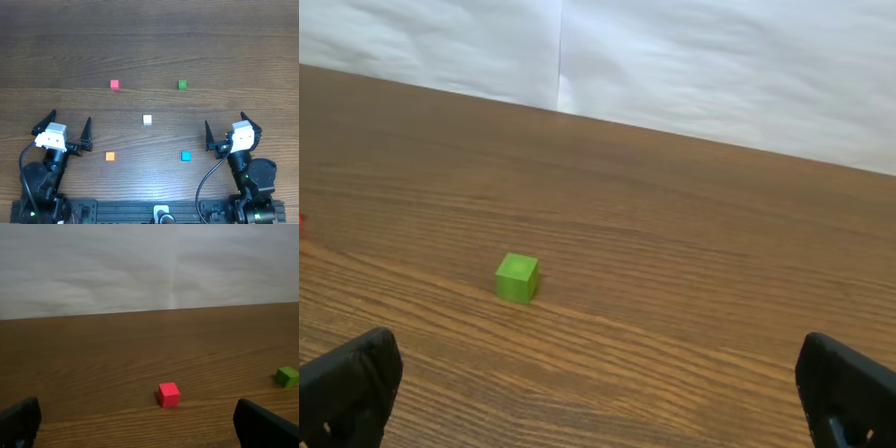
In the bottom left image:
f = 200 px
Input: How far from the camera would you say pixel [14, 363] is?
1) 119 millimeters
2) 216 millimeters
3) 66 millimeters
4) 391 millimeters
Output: 4
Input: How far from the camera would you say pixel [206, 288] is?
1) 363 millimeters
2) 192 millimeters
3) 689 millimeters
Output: 3
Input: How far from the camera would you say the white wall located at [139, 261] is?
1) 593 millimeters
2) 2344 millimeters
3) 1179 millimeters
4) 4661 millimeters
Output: 1
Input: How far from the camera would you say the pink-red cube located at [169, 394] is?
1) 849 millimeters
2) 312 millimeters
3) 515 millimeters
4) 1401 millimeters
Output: 2
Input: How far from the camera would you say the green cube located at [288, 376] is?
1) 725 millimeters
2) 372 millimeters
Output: 2
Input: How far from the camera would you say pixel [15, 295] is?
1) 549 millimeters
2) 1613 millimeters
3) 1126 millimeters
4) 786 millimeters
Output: 1
